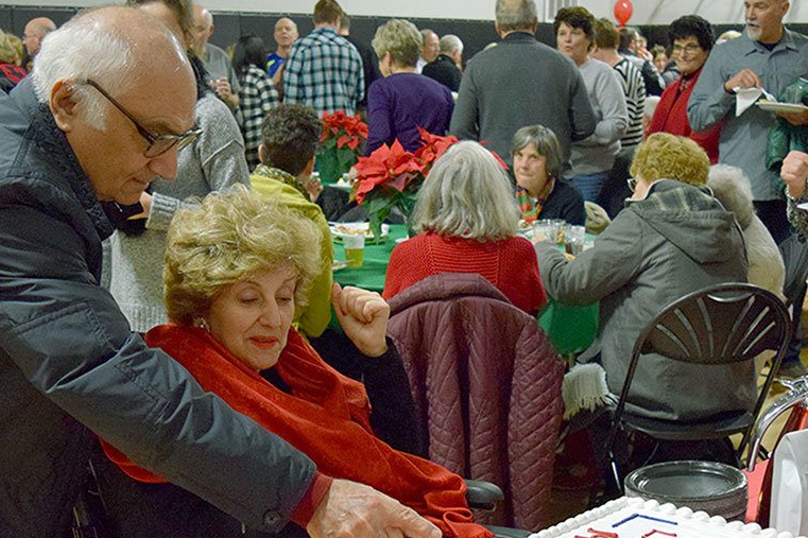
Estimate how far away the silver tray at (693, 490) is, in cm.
178.2
